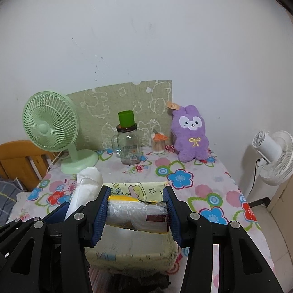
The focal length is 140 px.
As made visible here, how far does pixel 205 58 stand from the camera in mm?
456

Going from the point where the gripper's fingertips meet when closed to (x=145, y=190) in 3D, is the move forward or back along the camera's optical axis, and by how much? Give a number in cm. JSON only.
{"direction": "forward", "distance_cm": 14.0}

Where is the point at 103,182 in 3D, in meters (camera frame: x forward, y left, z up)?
(0.422, 0.137, -0.115)

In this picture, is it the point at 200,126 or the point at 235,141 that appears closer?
the point at 200,126

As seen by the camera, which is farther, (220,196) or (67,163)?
(67,163)

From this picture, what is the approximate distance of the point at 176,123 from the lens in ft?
1.66

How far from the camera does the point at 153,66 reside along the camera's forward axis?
0.48 m

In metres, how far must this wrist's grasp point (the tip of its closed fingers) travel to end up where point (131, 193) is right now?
0.15

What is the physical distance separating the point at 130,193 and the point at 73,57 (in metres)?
0.57

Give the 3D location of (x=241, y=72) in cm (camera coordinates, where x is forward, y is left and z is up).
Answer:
(46.9, -45.2, 35.3)

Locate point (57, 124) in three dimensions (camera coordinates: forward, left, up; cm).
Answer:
(34.1, 25.7, 6.8)

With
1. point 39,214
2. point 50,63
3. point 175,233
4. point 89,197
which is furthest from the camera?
point 50,63

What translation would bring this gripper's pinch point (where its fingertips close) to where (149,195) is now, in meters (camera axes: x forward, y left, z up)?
(0.144, -0.014, -0.055)

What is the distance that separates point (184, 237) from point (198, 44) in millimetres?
627

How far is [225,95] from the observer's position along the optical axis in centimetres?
52.8

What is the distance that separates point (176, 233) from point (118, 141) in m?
0.42

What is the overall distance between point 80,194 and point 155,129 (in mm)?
481

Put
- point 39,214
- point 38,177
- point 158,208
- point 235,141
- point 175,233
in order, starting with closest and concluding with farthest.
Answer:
point 175,233 → point 158,208 → point 39,214 → point 235,141 → point 38,177

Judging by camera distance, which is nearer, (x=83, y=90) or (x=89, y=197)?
(x=89, y=197)

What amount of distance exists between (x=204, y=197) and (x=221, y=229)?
303mm

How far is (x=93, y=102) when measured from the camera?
1.756 ft

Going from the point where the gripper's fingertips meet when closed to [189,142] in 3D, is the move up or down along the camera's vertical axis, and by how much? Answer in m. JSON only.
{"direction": "up", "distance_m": 0.059}

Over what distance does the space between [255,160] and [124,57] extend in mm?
924

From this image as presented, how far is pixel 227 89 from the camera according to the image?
1.681ft

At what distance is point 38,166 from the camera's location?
63.2cm

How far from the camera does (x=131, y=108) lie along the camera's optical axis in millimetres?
556

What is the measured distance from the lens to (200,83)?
508mm
